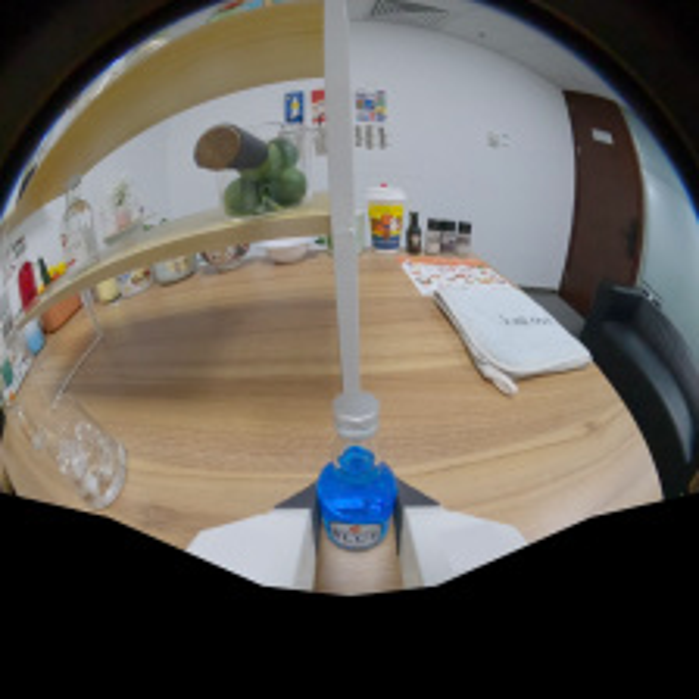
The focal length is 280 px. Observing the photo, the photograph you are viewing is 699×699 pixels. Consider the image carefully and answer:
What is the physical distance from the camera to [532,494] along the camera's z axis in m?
0.149

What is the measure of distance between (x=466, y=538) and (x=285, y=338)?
0.291 meters

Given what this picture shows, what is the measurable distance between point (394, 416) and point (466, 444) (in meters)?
0.065

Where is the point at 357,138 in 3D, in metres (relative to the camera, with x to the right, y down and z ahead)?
(0.051, -1.438, 1.420)

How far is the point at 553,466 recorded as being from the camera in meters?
0.163

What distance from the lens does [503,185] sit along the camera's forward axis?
5.301ft

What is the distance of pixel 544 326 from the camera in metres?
0.299

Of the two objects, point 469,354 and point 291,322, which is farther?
point 291,322

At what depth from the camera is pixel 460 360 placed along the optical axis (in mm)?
279

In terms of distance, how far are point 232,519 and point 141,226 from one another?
1752 millimetres

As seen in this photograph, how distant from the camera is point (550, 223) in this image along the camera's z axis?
70.32 inches

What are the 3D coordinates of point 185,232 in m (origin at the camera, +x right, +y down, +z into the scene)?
(-0.098, -0.071, 0.130)

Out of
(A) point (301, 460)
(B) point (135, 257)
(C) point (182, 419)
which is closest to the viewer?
(B) point (135, 257)

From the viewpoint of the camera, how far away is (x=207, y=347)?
1.022 ft

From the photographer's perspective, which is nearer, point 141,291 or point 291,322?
point 291,322

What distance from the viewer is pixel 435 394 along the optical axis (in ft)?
0.791

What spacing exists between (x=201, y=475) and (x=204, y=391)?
0.100m

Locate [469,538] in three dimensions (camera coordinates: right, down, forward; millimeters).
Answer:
(37, 58, 64)

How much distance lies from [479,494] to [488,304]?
26.8 centimetres

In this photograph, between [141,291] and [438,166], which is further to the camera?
[438,166]

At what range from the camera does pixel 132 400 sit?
0.766 feet

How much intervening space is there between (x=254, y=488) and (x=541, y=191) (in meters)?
2.729

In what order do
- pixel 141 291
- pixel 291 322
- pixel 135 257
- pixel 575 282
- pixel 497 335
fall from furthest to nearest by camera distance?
pixel 575 282 > pixel 141 291 > pixel 291 322 > pixel 497 335 > pixel 135 257
